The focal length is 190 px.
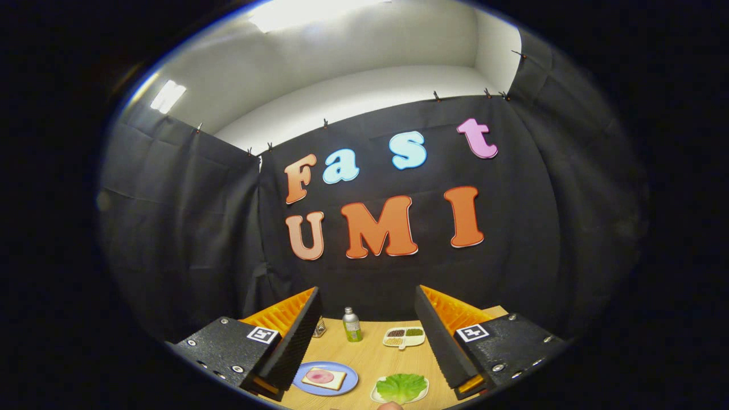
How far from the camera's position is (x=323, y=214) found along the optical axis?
1021mm

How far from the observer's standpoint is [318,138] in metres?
1.113

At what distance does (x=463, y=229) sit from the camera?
2.482 ft

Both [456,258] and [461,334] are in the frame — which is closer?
[461,334]

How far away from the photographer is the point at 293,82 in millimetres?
1603

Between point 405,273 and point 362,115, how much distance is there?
1.062 metres

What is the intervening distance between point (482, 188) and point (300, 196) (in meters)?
1.001

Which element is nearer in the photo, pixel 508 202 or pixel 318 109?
pixel 508 202

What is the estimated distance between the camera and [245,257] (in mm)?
1053

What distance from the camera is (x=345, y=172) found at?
0.988 m

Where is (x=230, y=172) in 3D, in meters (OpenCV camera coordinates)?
(-0.985, -0.324, 1.033)

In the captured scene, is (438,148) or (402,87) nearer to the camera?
(438,148)

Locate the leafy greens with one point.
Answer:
(401, 386)

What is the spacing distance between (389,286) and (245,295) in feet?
3.183

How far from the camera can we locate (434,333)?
86 mm

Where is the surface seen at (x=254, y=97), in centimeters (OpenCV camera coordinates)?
(-150.6, -174.0, 162.7)

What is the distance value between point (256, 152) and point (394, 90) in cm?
148.1

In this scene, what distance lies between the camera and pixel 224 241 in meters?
0.928
